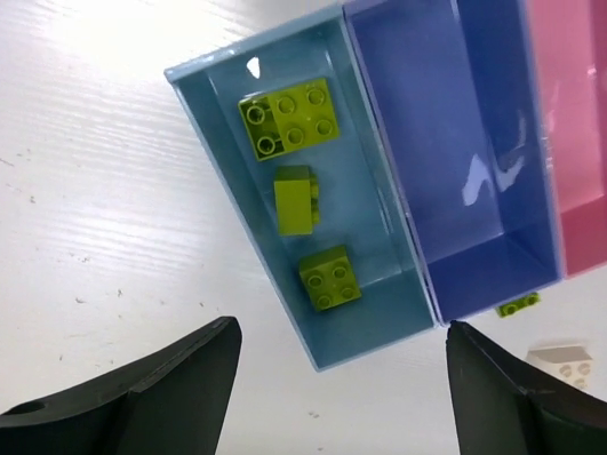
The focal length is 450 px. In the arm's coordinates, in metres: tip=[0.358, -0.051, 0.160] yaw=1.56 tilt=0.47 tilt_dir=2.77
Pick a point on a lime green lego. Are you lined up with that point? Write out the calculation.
Lime green lego: at (293, 119)
Spot straight below the gripper: (309, 220)
Gap right in the picture ≈ -0.007 m
Gap up in the picture ≈ 0.053 m
Picture right, in the arm's axes = (cos(yaw), sin(yaw)) = (cos(1.56), sin(1.56)) = (0.011, 1.000)
Picture up, in the arm's axes = (-sin(yaw), cos(yaw)) = (-1.000, 0.011)
Move = gap right × picture right + gap up × picture up = -0.007 × (0.011, 1.000) + 0.053 × (-1.000, 0.011) = (-0.053, -0.006) m
Goal = tip + move = (0.358, -0.051) + (-0.053, -0.006) = (0.305, -0.057) m
Distance to move = √((-0.053)² + (-0.006)²) = 0.053 m
Lined up (within 0.02 m)? 0.053 ≥ 0.02, so no
